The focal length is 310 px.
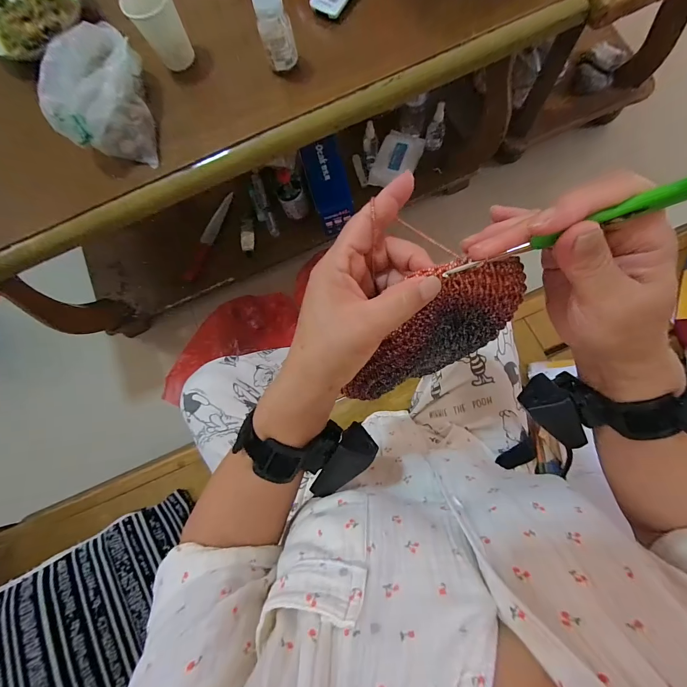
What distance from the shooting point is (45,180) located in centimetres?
76.8

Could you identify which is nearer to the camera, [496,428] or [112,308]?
[496,428]

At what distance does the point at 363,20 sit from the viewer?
19.53 inches

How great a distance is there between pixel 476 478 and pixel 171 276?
3.064 feet

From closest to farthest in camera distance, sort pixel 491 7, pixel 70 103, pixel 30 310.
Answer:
pixel 70 103 < pixel 491 7 < pixel 30 310

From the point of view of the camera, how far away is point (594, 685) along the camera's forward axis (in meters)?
0.13

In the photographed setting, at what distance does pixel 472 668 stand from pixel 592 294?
18.6cm

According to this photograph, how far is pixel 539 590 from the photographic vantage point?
17.6cm

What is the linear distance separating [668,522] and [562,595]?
5.90 inches

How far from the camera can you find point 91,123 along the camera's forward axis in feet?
1.43

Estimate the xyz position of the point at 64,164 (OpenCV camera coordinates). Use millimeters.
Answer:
(-713, -458, 806)

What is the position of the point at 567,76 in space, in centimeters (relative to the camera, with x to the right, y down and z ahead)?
(56.2, -66.8, 78.8)

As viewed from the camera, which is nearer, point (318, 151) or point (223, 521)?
point (223, 521)

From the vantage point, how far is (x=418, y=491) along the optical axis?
0.28m

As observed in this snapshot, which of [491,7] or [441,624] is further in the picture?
[491,7]

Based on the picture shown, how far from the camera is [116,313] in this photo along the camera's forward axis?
0.85 m

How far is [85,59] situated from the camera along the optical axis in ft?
1.47

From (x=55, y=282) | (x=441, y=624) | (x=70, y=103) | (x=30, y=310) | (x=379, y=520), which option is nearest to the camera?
(x=441, y=624)

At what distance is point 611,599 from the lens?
167 mm

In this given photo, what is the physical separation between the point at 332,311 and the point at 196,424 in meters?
0.39

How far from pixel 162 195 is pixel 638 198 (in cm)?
56.6

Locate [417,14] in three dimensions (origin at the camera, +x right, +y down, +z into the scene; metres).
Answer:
(0.116, -0.518, 0.495)

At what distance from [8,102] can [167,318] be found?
1.879 feet
